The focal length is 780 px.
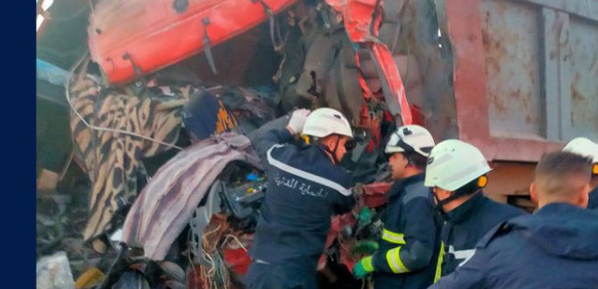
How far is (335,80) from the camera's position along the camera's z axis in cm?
348

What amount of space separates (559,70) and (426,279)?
1152 millimetres

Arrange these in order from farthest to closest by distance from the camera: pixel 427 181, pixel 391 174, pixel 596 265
pixel 391 174
pixel 427 181
pixel 596 265

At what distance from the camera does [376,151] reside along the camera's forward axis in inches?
134

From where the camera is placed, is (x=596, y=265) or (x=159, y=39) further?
(x=159, y=39)

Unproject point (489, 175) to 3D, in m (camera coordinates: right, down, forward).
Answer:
(0.79, 0.13, 3.21)

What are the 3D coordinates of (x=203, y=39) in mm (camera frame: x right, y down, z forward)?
(-404, -449, 3346)

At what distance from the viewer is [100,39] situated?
326cm

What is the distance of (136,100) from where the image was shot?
3326mm

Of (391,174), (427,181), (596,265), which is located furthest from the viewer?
(391,174)

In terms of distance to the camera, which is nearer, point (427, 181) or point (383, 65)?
point (427, 181)

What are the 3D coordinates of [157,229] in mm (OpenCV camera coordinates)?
(-566, 339, 3135)

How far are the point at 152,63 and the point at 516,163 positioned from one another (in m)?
1.61

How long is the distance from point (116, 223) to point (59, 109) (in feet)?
1.64

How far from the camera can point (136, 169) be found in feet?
10.5

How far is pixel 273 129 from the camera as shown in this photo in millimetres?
3267

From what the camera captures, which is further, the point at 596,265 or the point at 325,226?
the point at 325,226

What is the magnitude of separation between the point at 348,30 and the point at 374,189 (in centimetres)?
70

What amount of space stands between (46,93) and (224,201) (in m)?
0.81

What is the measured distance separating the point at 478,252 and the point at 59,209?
65.9 inches

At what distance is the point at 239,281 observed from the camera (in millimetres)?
3241

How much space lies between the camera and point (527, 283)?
2041 millimetres

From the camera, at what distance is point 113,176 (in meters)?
3.16
